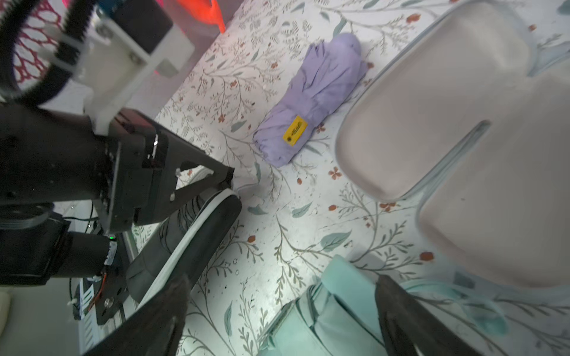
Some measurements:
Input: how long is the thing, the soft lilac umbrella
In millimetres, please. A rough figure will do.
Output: 166 mm.
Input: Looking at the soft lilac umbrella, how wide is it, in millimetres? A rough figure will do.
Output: 59 mm.
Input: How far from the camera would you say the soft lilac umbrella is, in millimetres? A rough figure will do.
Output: 219 mm.
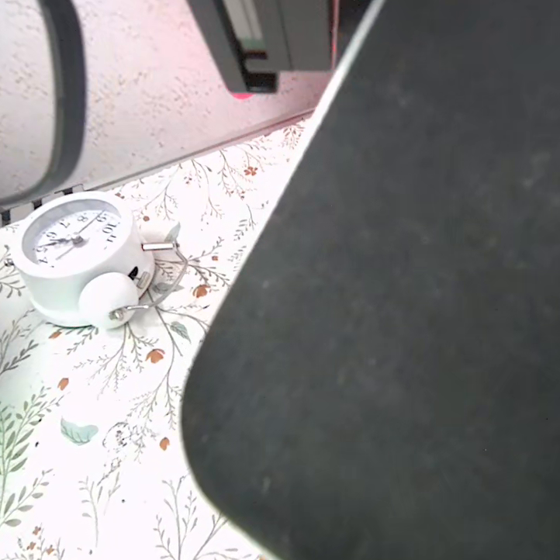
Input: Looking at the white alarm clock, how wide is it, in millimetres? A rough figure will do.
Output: 105 mm.
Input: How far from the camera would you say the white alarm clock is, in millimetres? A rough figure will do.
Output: 355 mm.
